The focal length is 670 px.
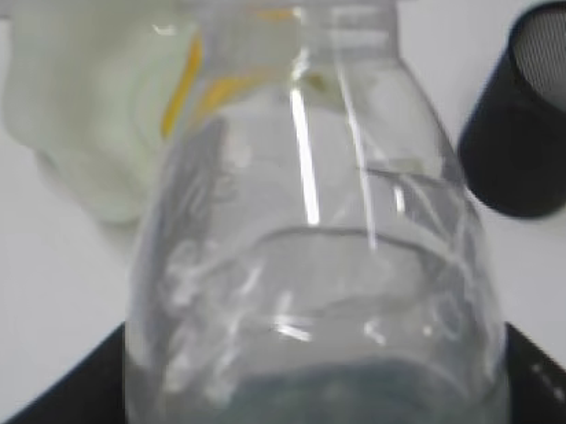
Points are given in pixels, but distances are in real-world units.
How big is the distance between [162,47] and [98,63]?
0.153ft

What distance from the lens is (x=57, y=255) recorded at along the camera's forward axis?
383 millimetres

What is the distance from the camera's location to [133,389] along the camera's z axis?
0.102 m

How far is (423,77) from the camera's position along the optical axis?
18.12 inches

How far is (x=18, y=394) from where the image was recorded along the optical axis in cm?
34.6

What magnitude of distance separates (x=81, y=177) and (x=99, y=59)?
9.8cm

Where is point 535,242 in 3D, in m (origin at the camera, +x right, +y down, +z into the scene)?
(0.152, 0.018, 0.406)

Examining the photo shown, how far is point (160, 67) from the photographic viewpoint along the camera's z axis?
1.455 ft

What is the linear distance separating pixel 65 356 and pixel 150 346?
269 mm

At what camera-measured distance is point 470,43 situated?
1.569 ft

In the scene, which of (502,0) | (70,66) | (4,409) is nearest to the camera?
(4,409)

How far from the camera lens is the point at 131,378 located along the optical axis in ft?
0.333

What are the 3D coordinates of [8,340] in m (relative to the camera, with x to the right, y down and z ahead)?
(-0.141, 0.066, 0.359)

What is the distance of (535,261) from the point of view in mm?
400

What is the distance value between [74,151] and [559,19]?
0.275m

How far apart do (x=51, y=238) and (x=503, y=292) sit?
260 mm

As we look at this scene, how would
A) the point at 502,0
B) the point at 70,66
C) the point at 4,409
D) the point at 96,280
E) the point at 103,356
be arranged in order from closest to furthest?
the point at 103,356
the point at 4,409
the point at 96,280
the point at 70,66
the point at 502,0

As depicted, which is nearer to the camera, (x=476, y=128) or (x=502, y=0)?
(x=476, y=128)

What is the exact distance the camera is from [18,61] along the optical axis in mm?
383

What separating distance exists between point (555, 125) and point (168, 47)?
0.251 meters

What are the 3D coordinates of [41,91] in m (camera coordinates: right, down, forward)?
(-0.136, -0.068, 0.385)

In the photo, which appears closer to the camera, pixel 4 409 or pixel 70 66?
pixel 4 409

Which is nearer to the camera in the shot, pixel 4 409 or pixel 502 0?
pixel 4 409
